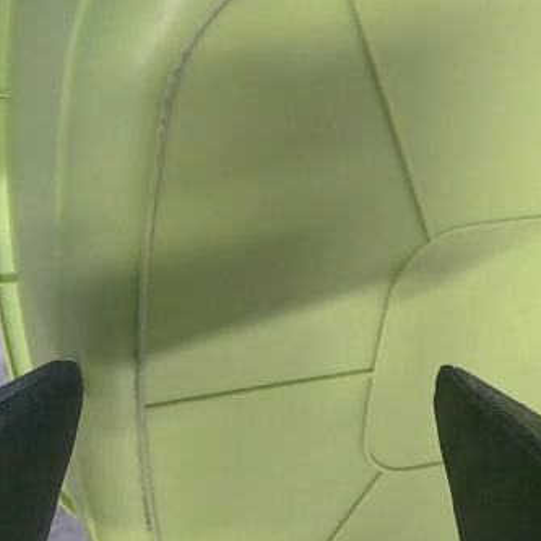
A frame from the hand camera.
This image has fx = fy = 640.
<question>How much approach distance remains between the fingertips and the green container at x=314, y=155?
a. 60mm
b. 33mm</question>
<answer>b.</answer>
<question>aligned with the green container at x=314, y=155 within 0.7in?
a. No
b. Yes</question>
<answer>a.</answer>
